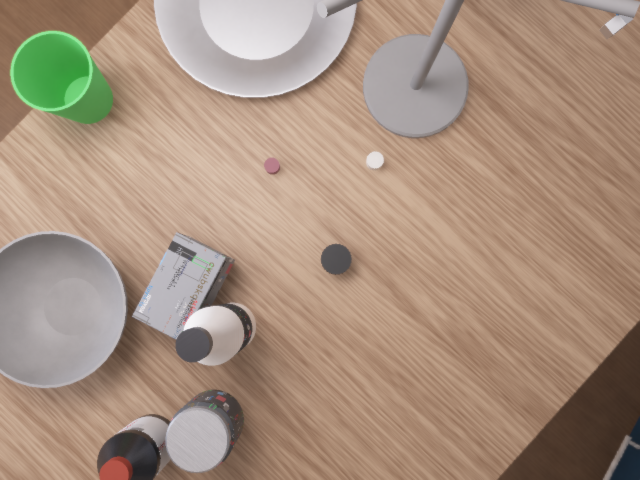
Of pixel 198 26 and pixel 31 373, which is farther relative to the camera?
pixel 198 26

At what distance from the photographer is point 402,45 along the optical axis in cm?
77.4

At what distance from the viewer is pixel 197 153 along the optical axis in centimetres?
78.0

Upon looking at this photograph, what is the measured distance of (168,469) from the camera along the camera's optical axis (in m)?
0.75

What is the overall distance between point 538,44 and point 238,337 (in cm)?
53.4

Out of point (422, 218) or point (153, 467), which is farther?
point (422, 218)

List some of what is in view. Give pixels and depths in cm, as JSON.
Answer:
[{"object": "box", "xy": [182, 284], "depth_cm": 69.4}, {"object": "cap", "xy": [336, 259], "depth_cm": 74.0}]

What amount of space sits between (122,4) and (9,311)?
0.97 metres

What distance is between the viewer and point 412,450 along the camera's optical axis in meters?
0.75

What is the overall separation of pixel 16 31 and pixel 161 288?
109.0cm

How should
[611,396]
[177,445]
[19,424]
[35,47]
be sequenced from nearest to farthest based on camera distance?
[177,445], [35,47], [19,424], [611,396]

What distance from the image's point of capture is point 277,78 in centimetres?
77.2

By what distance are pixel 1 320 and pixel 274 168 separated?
37.7 centimetres

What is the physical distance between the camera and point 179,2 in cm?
78.3

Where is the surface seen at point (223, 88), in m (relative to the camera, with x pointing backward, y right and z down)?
(-0.766, -0.121, -0.191)

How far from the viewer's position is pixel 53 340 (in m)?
0.76

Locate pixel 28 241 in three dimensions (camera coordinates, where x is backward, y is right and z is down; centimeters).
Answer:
(-71.4, -34.2, 0.2)

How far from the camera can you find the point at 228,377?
76.0cm
